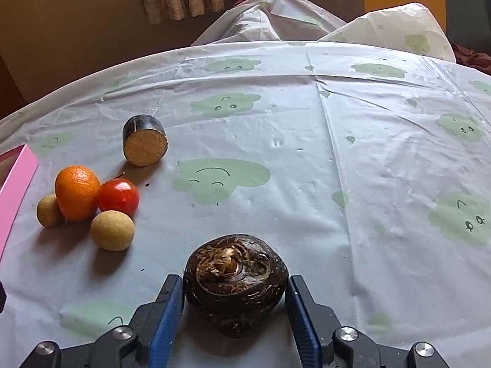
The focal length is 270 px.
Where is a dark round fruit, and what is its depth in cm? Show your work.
Location: (234, 283)
Opposite edges: (200, 313), (268, 245)
Apparent span = √((268 - 200)² + (313 - 245)²) = 96 px
True span ≈ 4.1 cm
Distance = focal length × true span / apparent span = 270 × 4.1 / 96 = 11.5 cm
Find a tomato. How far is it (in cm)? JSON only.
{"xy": [117, 194], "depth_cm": 16.4}
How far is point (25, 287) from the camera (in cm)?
14.9
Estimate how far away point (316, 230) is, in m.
0.147
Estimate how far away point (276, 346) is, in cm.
11.1
